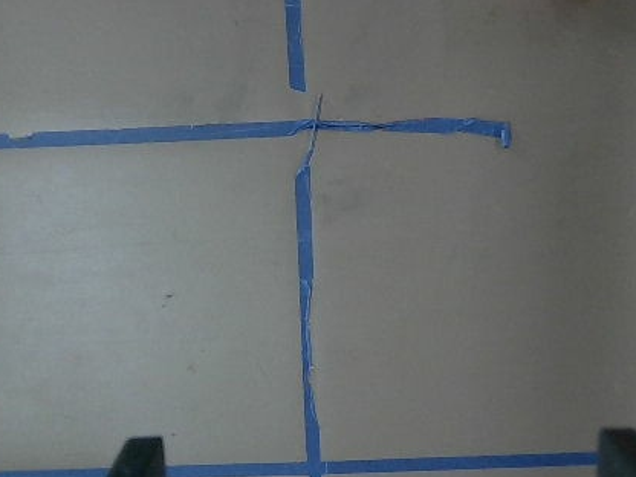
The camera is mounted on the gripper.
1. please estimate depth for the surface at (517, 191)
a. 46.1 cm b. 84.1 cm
a. 46.1 cm
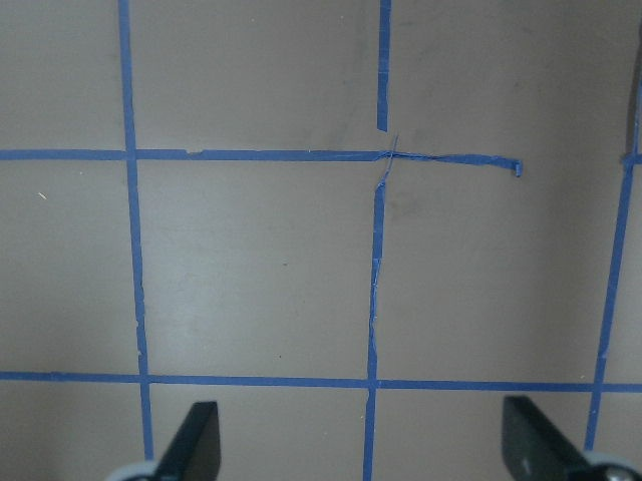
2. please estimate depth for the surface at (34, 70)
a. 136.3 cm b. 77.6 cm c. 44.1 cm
c. 44.1 cm
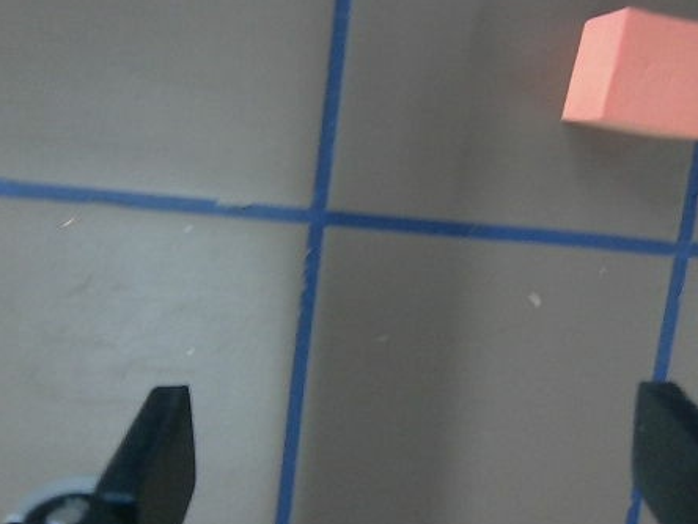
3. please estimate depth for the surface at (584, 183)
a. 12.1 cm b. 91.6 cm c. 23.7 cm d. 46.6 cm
d. 46.6 cm
